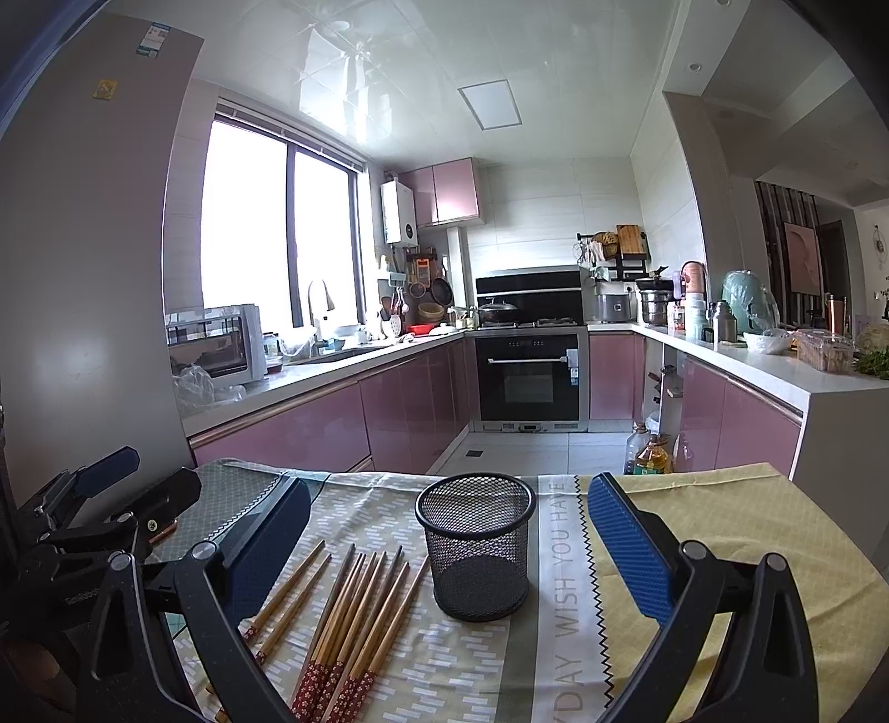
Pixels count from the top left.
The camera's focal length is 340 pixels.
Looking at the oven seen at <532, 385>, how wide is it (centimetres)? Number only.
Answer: 83
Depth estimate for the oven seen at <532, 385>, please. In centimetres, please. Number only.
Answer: 246
